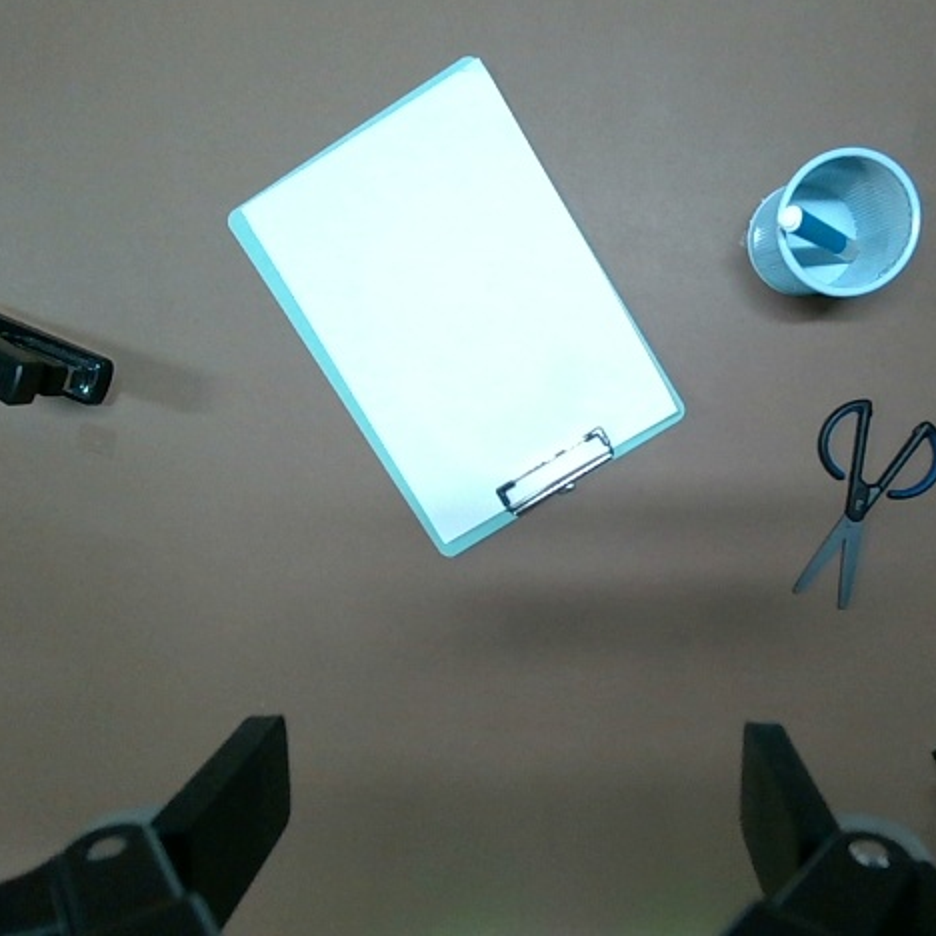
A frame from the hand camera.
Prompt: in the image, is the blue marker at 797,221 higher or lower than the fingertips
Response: higher

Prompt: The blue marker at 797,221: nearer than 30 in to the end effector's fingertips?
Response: yes

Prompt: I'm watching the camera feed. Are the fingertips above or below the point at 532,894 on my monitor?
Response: above

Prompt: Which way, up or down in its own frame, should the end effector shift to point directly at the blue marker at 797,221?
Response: up

